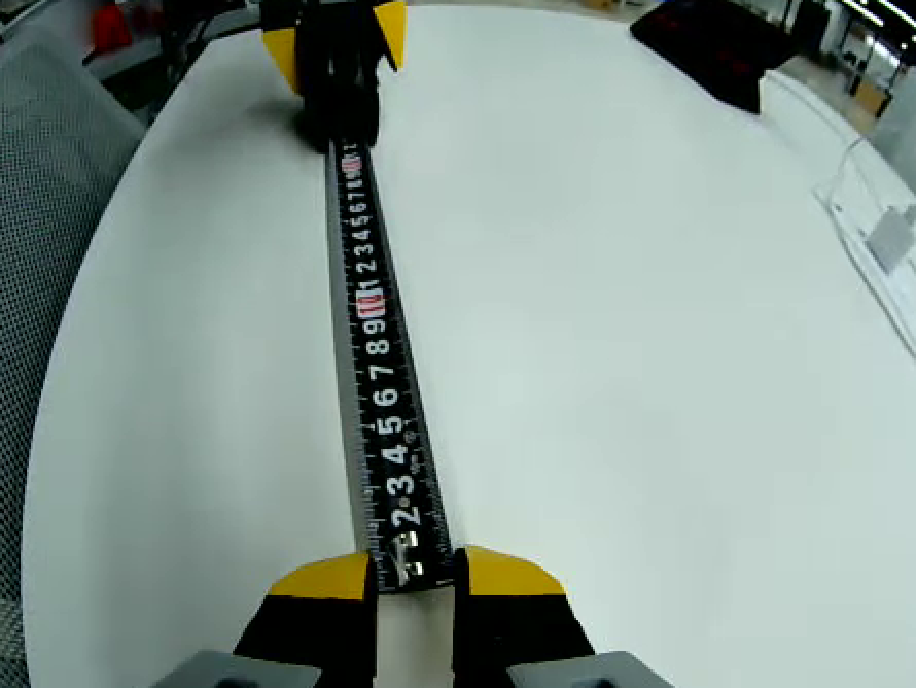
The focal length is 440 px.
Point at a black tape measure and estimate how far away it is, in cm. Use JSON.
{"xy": [400, 503], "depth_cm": 12.4}
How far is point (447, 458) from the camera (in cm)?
14.2
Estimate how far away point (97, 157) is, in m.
0.26
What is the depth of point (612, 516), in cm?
12.9
